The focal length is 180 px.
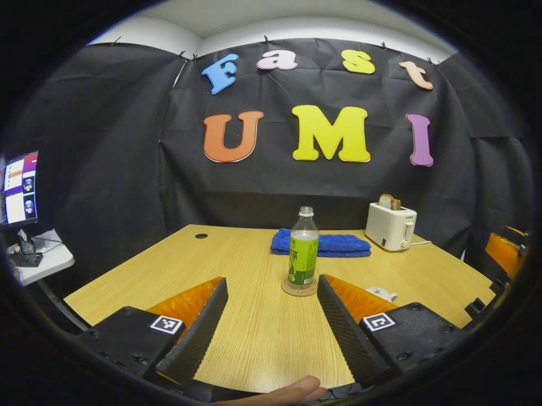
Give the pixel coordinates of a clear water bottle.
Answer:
(302, 248)

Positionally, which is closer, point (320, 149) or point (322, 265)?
point (322, 265)

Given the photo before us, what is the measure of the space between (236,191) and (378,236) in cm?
61.3

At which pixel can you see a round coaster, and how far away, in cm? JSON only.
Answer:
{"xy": [297, 292], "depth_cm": 33.5}

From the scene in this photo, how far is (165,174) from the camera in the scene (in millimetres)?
786

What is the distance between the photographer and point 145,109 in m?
0.62

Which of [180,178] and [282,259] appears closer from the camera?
[282,259]

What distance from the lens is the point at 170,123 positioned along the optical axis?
748mm

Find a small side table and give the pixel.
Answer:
(57, 258)

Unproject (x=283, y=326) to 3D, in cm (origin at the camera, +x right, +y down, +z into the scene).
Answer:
(2.1, 23.7, 23.7)

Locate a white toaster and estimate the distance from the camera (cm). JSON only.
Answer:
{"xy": [390, 225], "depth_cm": 50.7}

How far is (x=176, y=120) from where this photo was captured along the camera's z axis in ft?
2.46

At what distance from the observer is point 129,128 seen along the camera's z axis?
568 millimetres

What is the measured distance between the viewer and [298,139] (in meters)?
0.71

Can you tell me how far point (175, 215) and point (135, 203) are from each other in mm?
222

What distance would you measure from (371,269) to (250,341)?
37.5 cm

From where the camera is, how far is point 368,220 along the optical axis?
66.1 centimetres

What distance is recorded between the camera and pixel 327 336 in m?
0.20

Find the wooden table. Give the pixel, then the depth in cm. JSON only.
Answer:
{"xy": [258, 338], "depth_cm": 20.8}

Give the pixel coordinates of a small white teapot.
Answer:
[382,293]

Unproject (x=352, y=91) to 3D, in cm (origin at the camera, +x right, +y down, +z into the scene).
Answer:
(37.7, -59.1, 62.5)

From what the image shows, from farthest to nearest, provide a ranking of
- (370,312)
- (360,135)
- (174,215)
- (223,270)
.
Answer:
(174,215), (360,135), (223,270), (370,312)

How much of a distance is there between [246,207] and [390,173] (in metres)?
0.68
